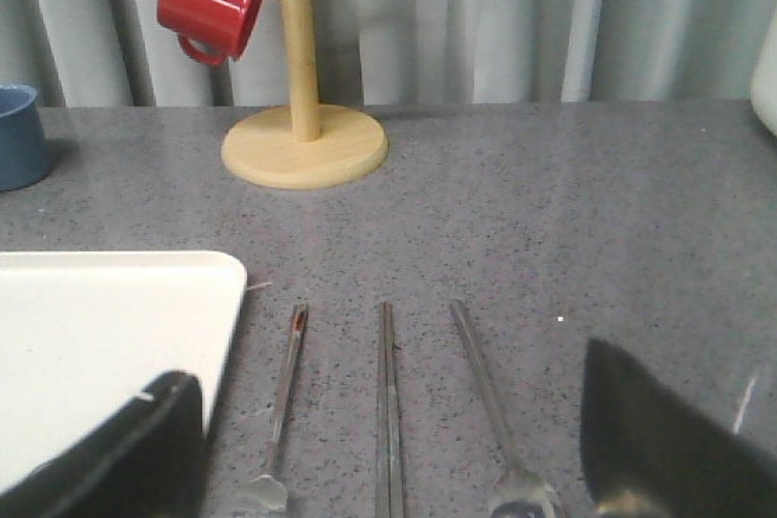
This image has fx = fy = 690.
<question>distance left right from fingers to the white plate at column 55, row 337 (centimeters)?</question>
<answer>Close to 20 centimeters to the left.</answer>
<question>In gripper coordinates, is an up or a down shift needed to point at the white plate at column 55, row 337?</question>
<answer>Shift down.</answer>
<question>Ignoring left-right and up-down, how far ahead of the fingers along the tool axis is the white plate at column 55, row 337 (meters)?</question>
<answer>About 0.27 meters, forward only.</answer>
